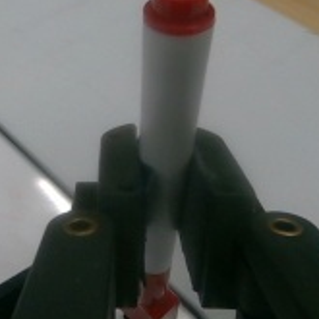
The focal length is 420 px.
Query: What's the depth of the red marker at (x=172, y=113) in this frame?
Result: 7.9cm.
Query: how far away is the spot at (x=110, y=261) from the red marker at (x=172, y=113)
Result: 3.0cm.
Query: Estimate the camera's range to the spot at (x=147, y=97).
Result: 7.9cm.
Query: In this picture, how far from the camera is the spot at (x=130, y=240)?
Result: 8.0cm.
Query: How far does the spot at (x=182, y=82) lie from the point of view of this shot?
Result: 7.4cm.
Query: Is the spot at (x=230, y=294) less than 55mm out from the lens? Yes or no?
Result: No.
